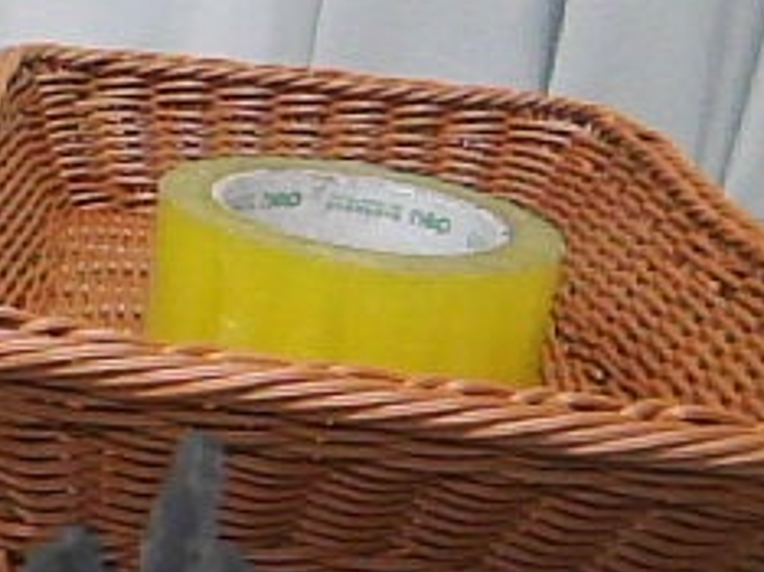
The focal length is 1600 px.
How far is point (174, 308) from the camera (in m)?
0.420
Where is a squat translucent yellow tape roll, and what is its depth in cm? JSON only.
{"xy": [305, 259], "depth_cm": 39.0}
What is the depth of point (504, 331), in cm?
40.2
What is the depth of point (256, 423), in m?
0.304
